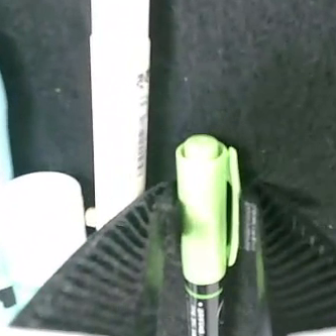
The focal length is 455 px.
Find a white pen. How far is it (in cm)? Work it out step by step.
Pixel: (120, 71)
Opposite edges: (91, 93), (148, 93)
Size in the image = 148 − 91 = 57 px
Physical size ≈ 1.3 cm
Distance from the camera = focal length × physical size / size in the image = 455 × 1.3 / 57 = 10.4 cm
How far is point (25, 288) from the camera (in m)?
0.132
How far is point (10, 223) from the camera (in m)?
0.122
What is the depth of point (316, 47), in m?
0.105
